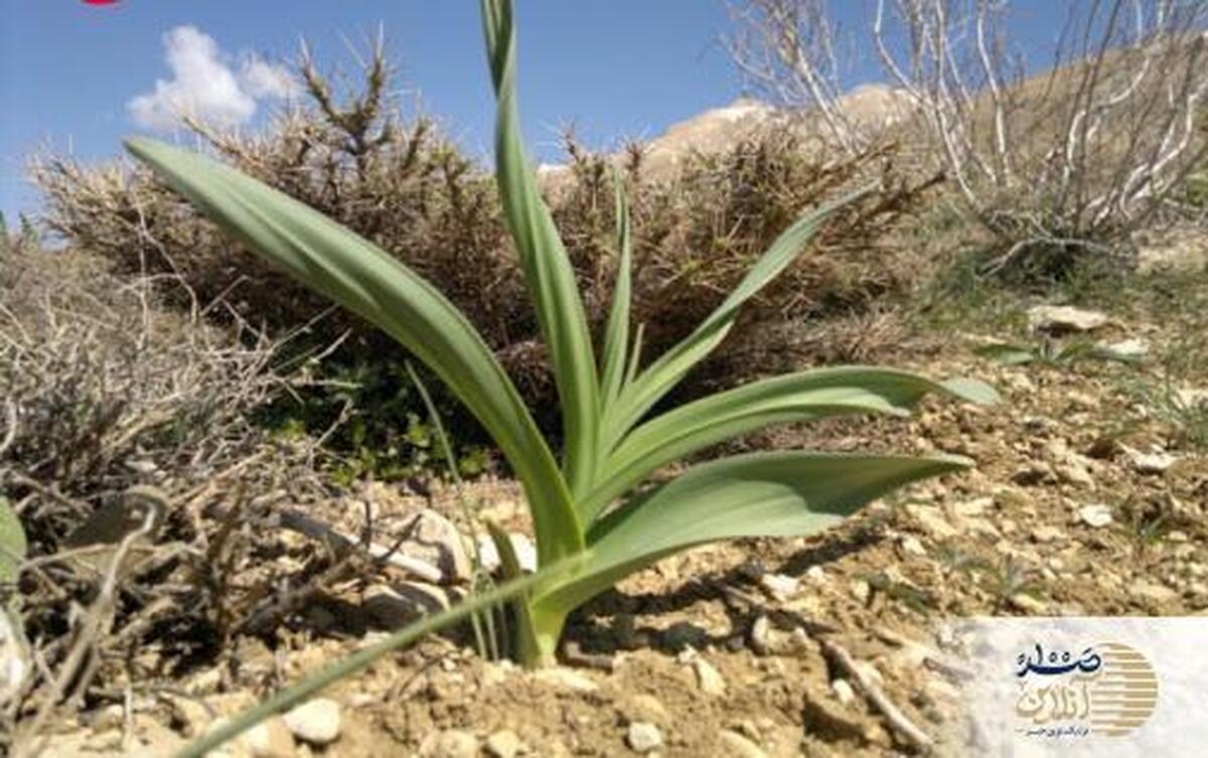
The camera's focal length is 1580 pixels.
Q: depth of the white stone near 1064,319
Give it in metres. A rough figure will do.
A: Its depth is about 2.8 m.
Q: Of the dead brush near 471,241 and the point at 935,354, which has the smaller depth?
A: The dead brush near 471,241 is nearer.
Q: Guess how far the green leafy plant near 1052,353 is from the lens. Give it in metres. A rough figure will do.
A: 2.5 m from the camera.
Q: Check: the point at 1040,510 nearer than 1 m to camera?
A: nope
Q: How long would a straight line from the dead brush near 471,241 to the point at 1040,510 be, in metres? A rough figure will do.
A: Approximately 0.8 m.
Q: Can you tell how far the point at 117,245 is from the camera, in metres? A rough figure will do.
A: I'd estimate 2.2 m.
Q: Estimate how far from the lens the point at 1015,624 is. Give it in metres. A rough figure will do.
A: Around 1.7 m.
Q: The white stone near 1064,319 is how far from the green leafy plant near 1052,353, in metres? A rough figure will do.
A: About 0.3 m, straight-line.
